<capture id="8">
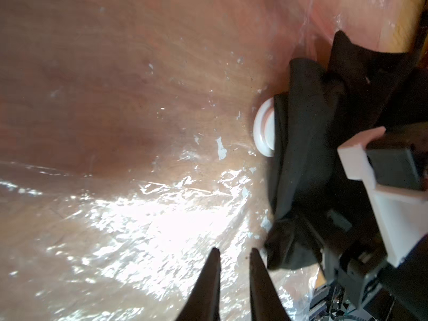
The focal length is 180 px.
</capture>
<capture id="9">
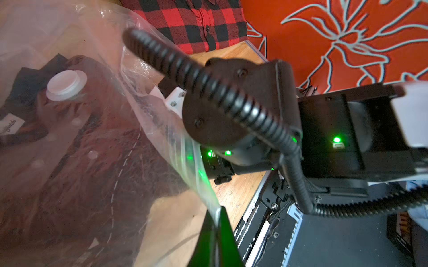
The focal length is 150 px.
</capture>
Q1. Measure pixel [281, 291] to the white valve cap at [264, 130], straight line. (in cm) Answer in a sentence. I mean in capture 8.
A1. Between pixel [281, 291] and the white valve cap at [264, 130], the distance is 22.6 centimeters.

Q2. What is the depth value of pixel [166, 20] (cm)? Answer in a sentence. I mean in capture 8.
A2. In camera coordinates, pixel [166, 20] has a depth of 12.2 centimeters.

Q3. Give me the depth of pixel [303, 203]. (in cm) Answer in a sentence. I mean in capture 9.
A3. The estimated depth of pixel [303, 203] from the camera is 8.3 centimeters.

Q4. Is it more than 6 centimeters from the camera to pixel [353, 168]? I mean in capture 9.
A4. Yes.

